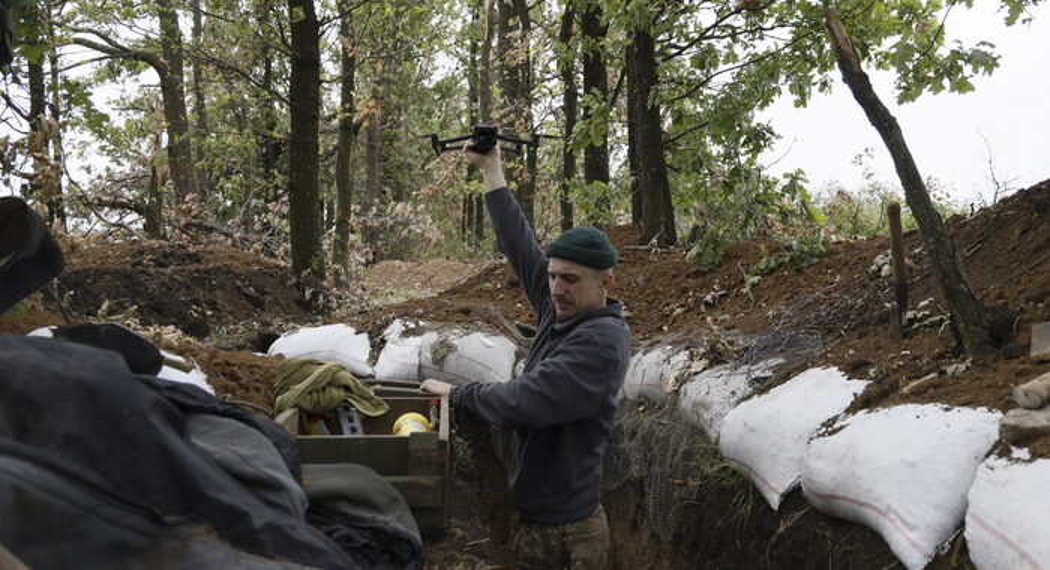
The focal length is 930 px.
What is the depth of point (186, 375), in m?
3.96
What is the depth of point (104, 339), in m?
2.61
